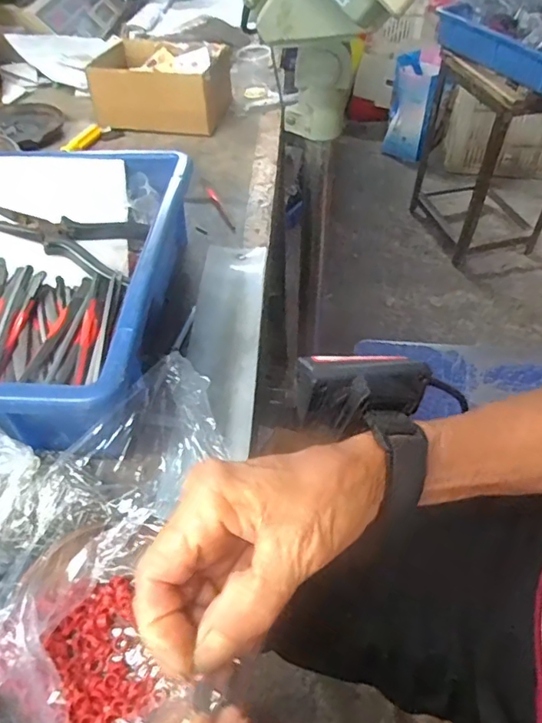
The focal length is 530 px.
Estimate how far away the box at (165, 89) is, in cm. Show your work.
Edge pixels: (87, 81), (231, 91)
Real span ~ 18.1 cm
Span in the image = sqrt((231 - 87)**2 + (91 - 81)**2) = 144 px
Depth = focal length * real span / span in the image = 530 * 18.1 / 144 = 66.6 cm
